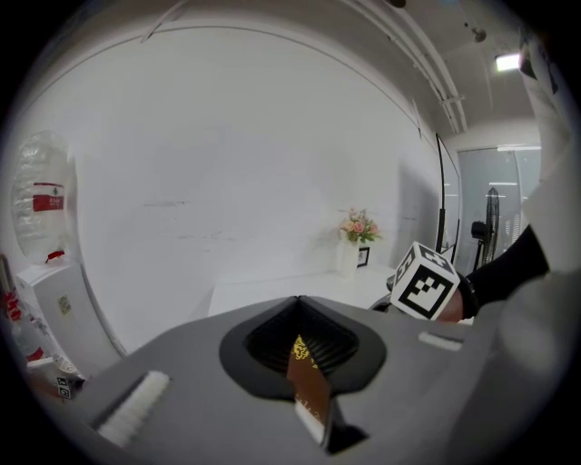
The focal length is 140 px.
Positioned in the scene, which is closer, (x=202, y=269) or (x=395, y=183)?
(x=202, y=269)

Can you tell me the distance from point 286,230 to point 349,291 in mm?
346

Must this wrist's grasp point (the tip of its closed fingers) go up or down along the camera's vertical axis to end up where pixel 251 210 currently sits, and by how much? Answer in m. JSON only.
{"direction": "up", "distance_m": 0.130}

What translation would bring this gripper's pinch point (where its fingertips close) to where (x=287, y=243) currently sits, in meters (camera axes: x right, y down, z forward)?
(-0.027, -0.001, 0.444)

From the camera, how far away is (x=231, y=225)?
1.528 ft

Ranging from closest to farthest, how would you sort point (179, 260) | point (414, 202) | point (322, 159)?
1. point (179, 260)
2. point (322, 159)
3. point (414, 202)

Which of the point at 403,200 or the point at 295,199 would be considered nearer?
the point at 295,199

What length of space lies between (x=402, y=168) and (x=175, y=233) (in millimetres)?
1459

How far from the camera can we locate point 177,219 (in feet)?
1.28

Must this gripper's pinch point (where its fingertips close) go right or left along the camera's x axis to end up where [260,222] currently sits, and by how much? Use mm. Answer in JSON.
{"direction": "left", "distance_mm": 128}

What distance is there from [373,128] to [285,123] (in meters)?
0.64

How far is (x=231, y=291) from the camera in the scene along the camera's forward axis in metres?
0.43

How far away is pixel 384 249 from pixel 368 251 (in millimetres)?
207

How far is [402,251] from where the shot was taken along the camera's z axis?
96.7 cm

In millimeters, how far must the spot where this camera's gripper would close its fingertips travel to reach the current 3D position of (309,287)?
421

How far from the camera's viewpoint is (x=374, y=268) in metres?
0.71

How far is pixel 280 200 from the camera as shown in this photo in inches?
20.50

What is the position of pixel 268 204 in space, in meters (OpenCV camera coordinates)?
(-0.090, -0.100, 0.506)

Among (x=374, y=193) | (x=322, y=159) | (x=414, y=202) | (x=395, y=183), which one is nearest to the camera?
(x=322, y=159)

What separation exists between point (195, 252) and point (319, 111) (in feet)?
2.69

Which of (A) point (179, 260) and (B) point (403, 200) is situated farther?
(B) point (403, 200)

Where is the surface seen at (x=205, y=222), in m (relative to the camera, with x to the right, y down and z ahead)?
(-0.301, -0.032, 0.429)

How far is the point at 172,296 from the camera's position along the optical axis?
0.39 meters

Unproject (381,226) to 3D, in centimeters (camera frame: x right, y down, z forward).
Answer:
(58.3, -2.9, 79.4)

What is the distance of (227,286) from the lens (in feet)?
1.50

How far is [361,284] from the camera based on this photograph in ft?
1.75

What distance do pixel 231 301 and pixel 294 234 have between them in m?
0.34
